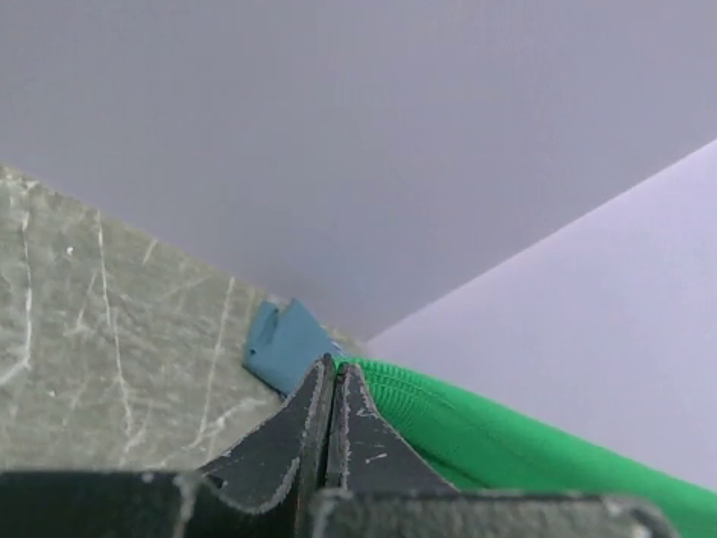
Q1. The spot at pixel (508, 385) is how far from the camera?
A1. Around 0.983 metres

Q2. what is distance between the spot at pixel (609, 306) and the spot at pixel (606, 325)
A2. Around 0.034 metres

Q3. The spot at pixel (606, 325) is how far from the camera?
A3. Around 0.916 metres

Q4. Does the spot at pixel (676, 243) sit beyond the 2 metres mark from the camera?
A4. No

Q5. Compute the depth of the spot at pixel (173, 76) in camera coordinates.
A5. Around 0.697 metres

